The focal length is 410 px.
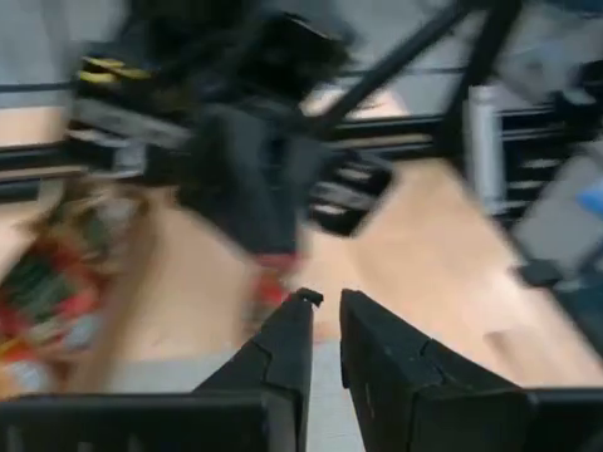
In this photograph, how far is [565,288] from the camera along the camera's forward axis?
1.413 feet

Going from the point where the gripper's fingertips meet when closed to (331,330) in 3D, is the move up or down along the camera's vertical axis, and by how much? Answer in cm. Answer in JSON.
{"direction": "down", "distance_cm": 7.3}

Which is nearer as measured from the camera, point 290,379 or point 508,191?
point 290,379

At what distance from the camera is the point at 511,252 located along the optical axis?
0.458 m

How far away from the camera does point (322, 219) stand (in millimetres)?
265

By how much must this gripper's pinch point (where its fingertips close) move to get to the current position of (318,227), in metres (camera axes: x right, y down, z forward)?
(0.005, -0.019, 0.156)

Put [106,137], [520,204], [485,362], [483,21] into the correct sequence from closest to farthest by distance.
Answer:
1. [106,137]
2. [485,362]
3. [483,21]
4. [520,204]

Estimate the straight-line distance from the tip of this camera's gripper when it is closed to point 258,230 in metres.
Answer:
0.061

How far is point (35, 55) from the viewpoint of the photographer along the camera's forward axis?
222.5cm

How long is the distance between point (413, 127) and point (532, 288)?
0.849ft

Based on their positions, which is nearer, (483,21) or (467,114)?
(483,21)

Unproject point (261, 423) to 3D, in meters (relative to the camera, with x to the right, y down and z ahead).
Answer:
(-0.003, 0.017, 0.035)

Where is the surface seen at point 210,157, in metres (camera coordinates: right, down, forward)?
(-0.043, -0.032, 0.191)

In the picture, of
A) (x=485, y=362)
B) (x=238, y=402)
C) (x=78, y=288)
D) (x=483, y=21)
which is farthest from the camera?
(x=483, y=21)

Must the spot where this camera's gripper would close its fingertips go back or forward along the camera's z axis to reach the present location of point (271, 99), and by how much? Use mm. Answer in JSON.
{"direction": "forward", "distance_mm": 112}

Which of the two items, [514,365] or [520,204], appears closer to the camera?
[514,365]

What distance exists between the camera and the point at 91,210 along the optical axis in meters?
0.323

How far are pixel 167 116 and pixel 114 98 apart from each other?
2.5 cm

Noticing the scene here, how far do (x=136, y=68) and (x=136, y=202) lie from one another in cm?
21.2

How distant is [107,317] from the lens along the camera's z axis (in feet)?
0.985

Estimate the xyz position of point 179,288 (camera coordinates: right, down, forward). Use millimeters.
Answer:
(-114, 58, 373)

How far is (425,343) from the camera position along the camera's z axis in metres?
0.073

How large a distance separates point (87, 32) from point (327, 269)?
9.095ft

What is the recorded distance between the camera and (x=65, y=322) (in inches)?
11.12

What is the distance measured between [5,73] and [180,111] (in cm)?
253.3

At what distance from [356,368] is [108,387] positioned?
28.6 centimetres

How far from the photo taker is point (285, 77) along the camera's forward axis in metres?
0.215
